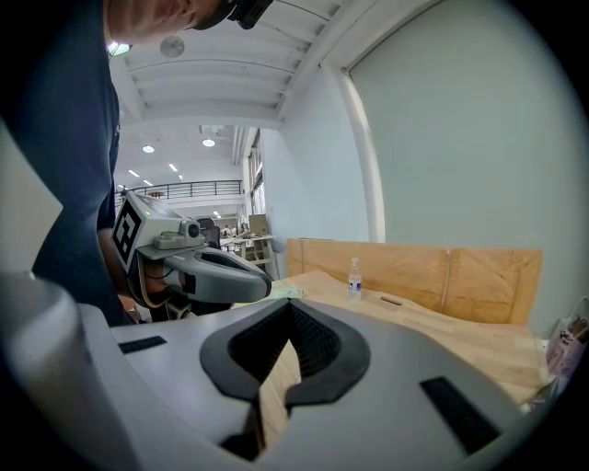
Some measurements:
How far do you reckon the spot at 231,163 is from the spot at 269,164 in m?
4.22
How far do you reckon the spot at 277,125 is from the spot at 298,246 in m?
1.80
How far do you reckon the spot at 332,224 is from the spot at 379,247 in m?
0.48
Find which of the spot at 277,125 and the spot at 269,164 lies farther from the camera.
spot at 269,164
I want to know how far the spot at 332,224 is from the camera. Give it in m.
1.15
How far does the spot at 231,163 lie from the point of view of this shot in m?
5.49
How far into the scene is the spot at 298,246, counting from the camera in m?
1.57
